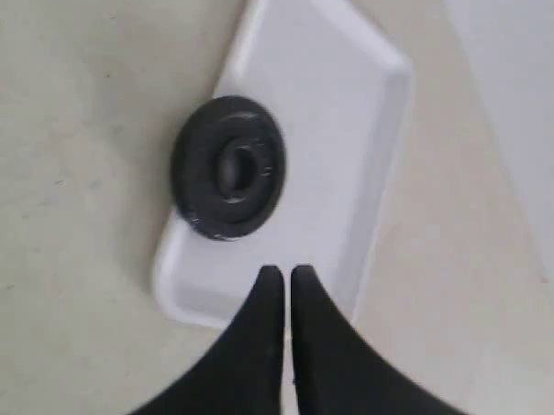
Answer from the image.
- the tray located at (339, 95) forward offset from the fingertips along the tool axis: 28.6 centimeters.
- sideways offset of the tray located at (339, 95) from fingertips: Right: 4.5 centimeters.
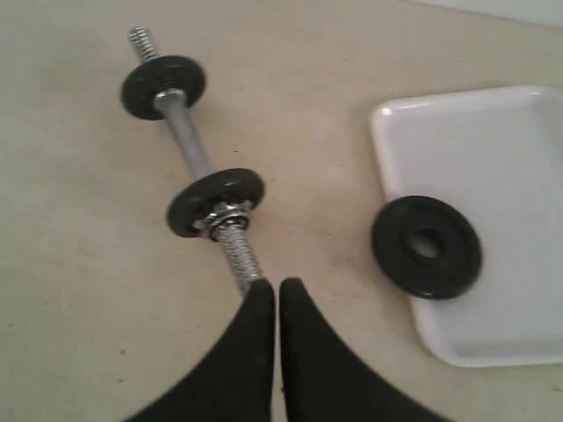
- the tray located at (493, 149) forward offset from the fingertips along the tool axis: 32.5 centimeters.
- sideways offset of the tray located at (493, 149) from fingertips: Right: 22.0 centimeters.
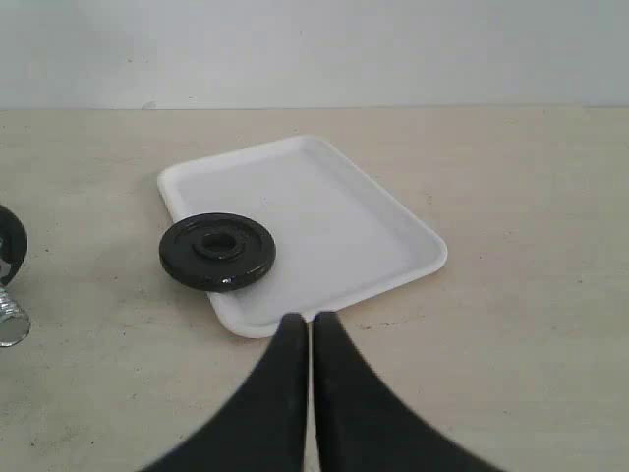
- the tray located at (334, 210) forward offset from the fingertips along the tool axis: 34.2 centimeters.
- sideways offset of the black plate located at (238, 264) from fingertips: Left: 5.5 centimeters.
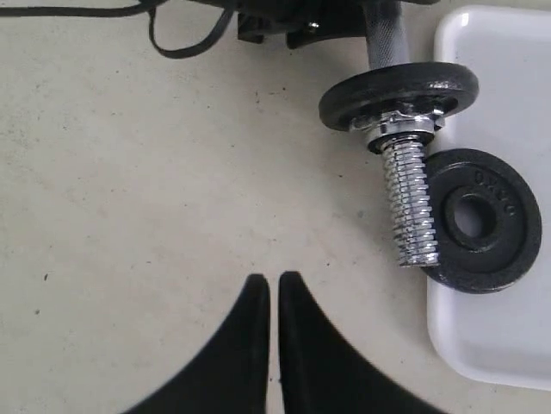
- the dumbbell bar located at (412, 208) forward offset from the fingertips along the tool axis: 10.6 centimeters.
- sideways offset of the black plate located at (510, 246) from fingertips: Right: 15.0 centimeters.
